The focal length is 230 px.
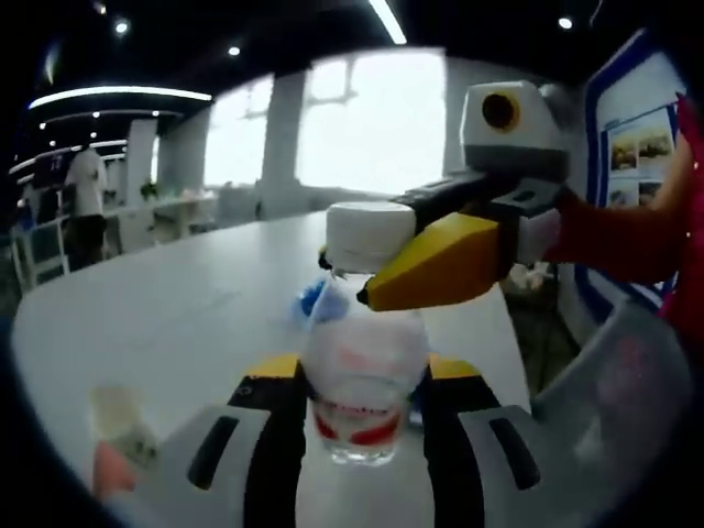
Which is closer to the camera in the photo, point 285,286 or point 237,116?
point 285,286

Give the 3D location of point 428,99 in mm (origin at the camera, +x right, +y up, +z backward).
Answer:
(683, 1620, -1909)

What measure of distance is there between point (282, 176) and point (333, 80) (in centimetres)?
142.7

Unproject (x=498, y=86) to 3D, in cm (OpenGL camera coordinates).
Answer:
(8.5, 10.6, -9.5)

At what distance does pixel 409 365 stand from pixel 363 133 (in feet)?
8.633

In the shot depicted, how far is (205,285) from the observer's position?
18.07 inches

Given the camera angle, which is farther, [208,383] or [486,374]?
[486,374]

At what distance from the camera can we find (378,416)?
0.253ft

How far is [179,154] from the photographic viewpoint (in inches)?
149.08

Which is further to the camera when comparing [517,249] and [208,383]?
[208,383]

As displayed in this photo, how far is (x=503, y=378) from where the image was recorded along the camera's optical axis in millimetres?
267

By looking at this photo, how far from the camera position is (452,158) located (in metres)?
1.992

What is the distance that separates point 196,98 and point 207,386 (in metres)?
5.178

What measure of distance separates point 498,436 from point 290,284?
52.3 cm

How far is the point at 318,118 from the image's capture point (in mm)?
2457

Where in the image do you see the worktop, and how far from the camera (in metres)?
(165, 319), 0.307 metres

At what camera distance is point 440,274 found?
6.6cm

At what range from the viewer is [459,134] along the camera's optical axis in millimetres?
1897
